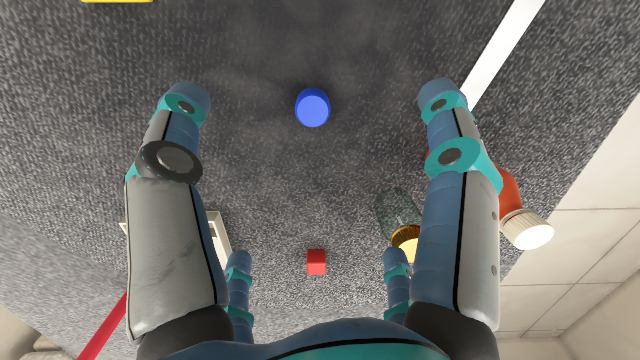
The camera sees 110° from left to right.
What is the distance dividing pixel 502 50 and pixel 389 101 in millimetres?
124

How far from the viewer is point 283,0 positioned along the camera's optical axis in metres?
0.22

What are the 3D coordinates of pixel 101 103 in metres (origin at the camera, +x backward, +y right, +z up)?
(-0.263, -0.255, 0.089)

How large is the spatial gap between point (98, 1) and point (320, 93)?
0.22 m

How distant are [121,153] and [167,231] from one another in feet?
1.13

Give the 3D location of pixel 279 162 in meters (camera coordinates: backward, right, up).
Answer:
(-0.311, -0.056, 0.024)

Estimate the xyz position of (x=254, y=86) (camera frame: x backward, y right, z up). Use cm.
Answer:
(-25.8, -7.5, 10.7)

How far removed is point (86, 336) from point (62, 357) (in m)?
0.99

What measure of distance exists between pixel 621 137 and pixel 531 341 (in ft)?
7.60

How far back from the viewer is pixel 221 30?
0.23 m

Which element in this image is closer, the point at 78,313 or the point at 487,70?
the point at 487,70

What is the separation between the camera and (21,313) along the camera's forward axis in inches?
19.66

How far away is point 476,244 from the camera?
45 millimetres

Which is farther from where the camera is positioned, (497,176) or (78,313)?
(78,313)

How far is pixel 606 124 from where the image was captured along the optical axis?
29.3 cm

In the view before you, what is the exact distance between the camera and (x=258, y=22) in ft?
0.74

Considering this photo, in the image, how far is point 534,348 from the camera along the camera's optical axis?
2.27 m

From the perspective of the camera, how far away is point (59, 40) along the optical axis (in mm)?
229

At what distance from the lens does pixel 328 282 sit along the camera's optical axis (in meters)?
0.47

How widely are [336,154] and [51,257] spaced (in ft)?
1.77

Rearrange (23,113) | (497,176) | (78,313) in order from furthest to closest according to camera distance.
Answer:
(78,313)
(23,113)
(497,176)

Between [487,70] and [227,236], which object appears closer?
[487,70]

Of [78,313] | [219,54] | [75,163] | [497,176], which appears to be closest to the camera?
[497,176]
